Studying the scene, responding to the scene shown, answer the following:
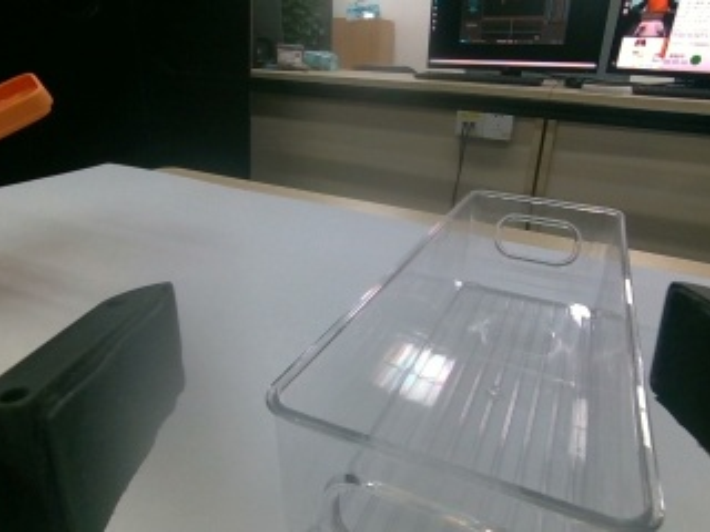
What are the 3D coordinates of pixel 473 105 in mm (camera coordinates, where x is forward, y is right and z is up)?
(1424, 355, 480)

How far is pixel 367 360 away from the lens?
0.200 meters

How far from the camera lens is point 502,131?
142.3 centimetres

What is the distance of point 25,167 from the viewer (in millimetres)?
1327

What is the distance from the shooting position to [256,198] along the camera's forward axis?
0.554 meters

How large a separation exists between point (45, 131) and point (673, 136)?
1726 mm

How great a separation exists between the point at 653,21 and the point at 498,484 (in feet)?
5.830

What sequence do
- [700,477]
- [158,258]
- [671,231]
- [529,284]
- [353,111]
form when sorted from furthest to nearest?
1. [353,111]
2. [671,231]
3. [158,258]
4. [529,284]
5. [700,477]

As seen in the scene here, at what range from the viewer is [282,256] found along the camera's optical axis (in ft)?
1.345

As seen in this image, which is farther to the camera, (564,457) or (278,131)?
(278,131)

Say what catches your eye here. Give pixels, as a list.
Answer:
- empty tray [613, 333]

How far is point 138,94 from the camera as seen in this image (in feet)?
5.037

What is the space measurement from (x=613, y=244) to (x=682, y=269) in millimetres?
228

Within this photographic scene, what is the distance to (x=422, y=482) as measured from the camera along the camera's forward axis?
0.115 m

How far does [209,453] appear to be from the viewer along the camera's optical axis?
0.213 metres

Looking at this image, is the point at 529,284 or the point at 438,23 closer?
the point at 529,284

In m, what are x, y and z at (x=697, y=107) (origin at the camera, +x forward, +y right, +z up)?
(1.098, 0.808, 0.373)

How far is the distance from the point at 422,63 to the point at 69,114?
187.1cm
